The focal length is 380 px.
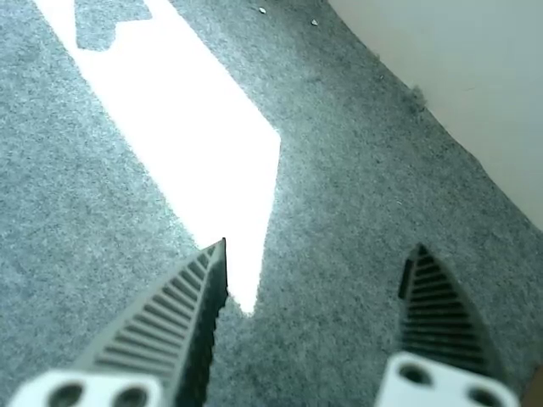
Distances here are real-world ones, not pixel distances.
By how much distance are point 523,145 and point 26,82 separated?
481mm

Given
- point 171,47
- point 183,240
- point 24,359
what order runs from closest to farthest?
point 24,359 < point 183,240 < point 171,47

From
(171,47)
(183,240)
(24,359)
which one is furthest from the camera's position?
(171,47)

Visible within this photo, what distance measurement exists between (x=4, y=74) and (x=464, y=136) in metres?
0.467

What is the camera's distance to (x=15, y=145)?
272mm

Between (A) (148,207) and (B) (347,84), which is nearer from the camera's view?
(A) (148,207)

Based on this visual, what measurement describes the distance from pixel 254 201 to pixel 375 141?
179 millimetres

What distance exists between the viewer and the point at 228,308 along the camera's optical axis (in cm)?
26.8

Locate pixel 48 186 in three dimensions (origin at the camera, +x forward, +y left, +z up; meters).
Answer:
(0.265, 0.153, 0.013)

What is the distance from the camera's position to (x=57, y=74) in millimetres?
317

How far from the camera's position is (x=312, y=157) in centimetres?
37.6

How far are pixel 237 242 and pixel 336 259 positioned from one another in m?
0.087

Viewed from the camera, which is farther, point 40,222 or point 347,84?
point 347,84

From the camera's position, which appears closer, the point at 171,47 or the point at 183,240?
the point at 183,240

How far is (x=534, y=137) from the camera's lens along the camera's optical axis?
40.6 cm

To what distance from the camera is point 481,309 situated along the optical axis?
0.353 meters

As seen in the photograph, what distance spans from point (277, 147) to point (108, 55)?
0.570 ft

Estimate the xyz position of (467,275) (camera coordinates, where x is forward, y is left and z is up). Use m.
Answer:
(0.368, -0.188, -0.067)

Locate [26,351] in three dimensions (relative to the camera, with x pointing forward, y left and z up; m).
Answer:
(0.213, 0.136, -0.081)

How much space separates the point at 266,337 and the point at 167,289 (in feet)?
0.590

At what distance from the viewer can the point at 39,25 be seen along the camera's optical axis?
1.104 feet

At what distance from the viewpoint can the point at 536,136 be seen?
1.325 ft

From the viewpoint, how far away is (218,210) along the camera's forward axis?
0.304 metres
